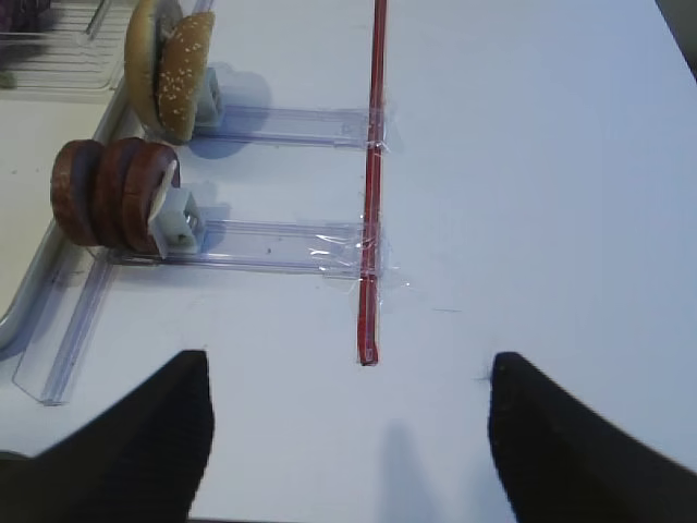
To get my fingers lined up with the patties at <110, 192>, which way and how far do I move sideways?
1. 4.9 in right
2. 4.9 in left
2. 4.9 in left
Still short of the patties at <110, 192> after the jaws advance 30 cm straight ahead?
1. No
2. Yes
1. No
